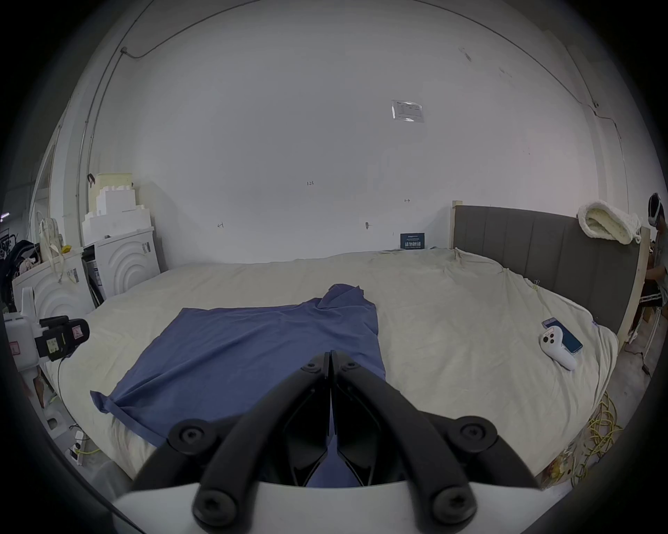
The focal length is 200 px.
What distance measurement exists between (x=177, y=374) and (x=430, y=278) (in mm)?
845

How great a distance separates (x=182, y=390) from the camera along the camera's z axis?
0.853ft

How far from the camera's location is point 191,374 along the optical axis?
1.001 feet

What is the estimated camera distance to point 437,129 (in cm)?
101.7

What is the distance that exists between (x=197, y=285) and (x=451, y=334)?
40.19 inches

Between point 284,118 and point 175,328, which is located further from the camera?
point 284,118

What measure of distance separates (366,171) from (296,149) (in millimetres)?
456

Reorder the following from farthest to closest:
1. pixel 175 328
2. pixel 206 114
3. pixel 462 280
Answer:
pixel 206 114 → pixel 462 280 → pixel 175 328

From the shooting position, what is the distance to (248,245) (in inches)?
48.54

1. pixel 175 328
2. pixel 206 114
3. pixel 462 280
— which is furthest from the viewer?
pixel 206 114

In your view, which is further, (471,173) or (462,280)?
(471,173)

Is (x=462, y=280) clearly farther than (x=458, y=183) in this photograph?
No

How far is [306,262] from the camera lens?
1096 mm

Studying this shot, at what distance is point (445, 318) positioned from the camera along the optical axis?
466mm

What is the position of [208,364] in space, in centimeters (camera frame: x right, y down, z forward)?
(-27.3, 21.2, 34.1)

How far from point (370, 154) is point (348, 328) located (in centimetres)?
107.2

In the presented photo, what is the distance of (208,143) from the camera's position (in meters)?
1.017

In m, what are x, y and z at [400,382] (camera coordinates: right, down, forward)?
(0.119, 0.206, 0.305)

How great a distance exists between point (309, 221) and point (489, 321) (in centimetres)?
106.3

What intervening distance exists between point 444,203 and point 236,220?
1407 millimetres

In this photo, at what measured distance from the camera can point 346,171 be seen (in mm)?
1117

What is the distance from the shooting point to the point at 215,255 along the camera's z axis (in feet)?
4.088

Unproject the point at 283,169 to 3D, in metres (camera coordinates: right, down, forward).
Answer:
(-0.317, -0.610, 1.103)
